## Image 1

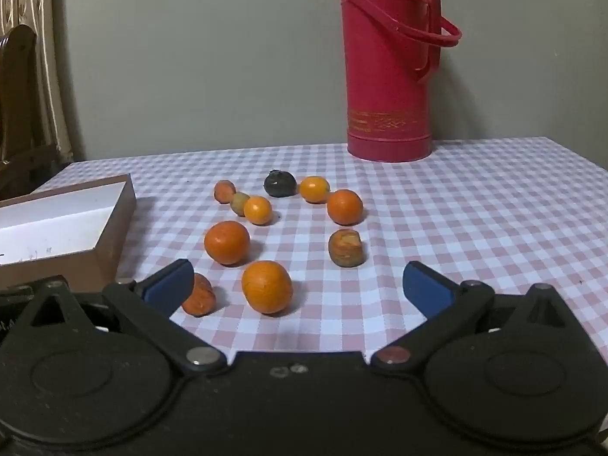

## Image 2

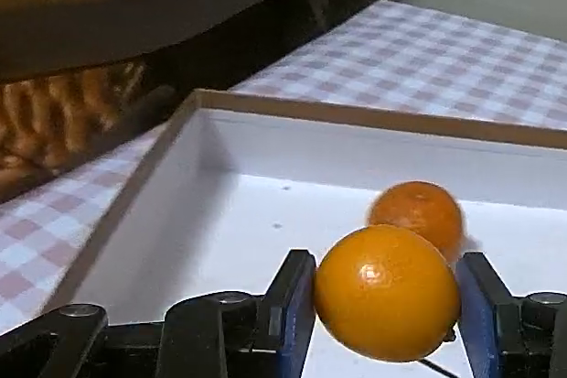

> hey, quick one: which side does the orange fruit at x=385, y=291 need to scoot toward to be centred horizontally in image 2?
Left.
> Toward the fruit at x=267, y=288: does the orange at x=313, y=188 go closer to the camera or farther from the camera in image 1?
Closer.
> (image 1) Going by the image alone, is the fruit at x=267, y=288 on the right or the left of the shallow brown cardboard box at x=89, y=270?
Right.
